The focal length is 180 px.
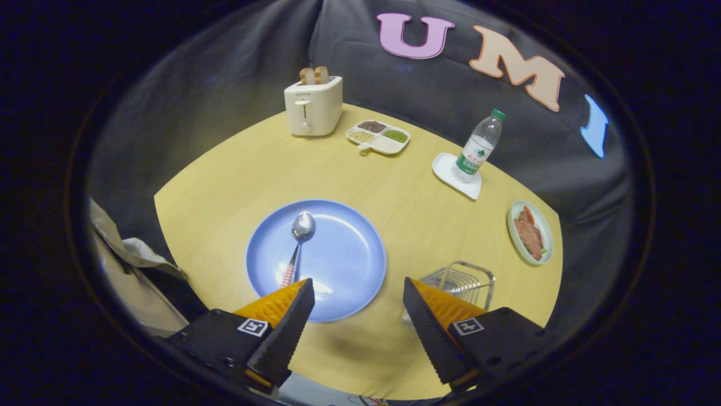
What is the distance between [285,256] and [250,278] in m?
0.072

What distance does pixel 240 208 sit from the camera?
318 mm

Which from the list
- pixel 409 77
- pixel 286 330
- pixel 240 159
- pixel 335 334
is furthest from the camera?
pixel 409 77

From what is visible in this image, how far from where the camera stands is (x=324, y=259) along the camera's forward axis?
274 millimetres

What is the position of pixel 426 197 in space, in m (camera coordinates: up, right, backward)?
(0.032, 0.130, -0.373)

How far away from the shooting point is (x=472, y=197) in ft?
1.231

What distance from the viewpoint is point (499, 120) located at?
257 mm

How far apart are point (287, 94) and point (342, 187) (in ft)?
1.012

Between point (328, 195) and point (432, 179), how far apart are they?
0.239 meters

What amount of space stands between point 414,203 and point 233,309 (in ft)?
1.350

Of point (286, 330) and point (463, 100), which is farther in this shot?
point (463, 100)

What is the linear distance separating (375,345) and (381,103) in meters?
0.833

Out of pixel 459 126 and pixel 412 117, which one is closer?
pixel 459 126

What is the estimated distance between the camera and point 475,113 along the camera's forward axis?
445 mm

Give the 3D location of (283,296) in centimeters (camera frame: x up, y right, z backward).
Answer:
(-7.0, -5.8, -10.8)

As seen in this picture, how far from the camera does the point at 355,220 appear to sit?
0.307 m

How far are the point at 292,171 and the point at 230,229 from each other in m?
0.199

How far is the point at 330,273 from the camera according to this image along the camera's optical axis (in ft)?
0.858

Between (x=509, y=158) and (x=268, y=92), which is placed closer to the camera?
(x=509, y=158)

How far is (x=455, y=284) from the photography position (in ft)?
0.844

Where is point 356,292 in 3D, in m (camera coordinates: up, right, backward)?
(-0.136, -0.012, -0.242)

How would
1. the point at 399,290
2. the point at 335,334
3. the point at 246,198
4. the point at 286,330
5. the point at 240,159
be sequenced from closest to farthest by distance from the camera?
the point at 286,330 → the point at 335,334 → the point at 399,290 → the point at 246,198 → the point at 240,159

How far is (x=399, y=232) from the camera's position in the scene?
1.060 ft
